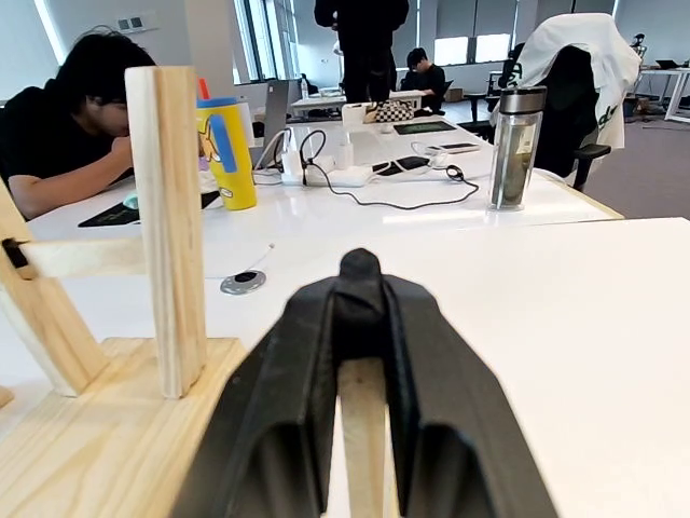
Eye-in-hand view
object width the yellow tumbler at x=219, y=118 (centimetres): 8
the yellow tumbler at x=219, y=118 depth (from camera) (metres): 0.59
